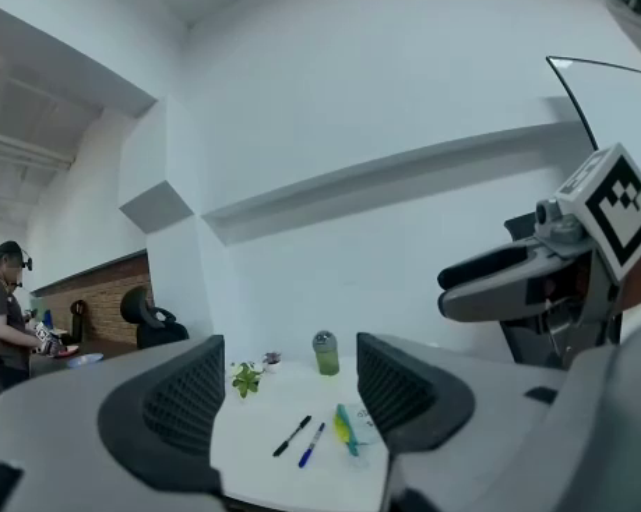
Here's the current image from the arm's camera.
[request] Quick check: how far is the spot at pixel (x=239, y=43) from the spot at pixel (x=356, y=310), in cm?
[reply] It's about 156.8 centimeters.
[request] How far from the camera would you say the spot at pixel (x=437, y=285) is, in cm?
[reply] It's 83.6 centimeters away.
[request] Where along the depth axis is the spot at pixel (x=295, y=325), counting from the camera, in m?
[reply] The camera is 0.959 meters from the spot at pixel (x=295, y=325).
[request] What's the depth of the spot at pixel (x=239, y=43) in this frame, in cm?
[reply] It's roughly 79.9 centimeters from the lens.
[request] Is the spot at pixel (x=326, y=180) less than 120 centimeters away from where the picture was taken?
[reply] Yes
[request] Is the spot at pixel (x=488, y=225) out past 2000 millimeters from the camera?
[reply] No
